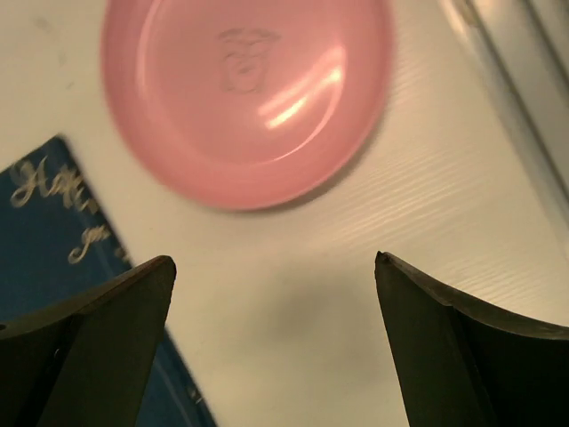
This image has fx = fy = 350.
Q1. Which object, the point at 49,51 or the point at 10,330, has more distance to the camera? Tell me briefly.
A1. The point at 49,51 sits farther back.

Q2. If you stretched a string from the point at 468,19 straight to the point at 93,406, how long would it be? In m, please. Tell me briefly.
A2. I'd say 0.269 m.

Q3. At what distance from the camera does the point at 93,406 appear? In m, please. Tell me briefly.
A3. Roughly 0.088 m.

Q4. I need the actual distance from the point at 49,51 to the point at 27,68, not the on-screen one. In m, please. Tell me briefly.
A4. Just about 0.026 m.

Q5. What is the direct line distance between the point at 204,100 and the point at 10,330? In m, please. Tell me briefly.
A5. Just about 0.214 m.

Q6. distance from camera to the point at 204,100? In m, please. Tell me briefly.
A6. The depth is 0.256 m.

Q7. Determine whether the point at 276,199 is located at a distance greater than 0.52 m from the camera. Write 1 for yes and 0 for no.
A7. 0

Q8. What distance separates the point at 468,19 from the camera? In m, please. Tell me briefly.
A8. That's 0.217 m.

